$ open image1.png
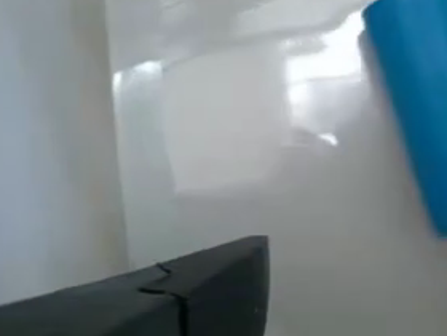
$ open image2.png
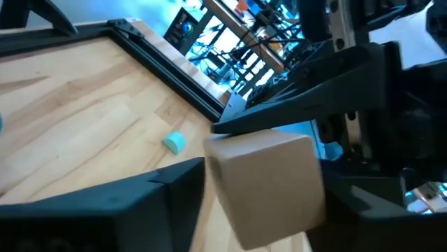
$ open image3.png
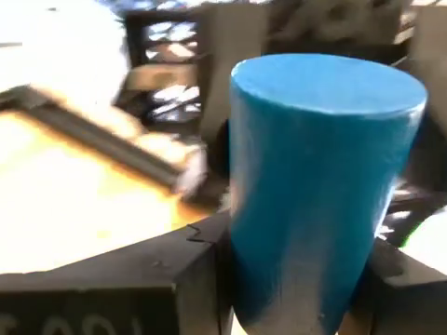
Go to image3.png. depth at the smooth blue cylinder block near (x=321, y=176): 0.051 meters
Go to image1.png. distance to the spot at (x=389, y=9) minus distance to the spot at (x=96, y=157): -0.027 meters
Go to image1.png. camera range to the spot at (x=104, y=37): 0.157 meters
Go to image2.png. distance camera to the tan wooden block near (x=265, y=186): 0.071 meters
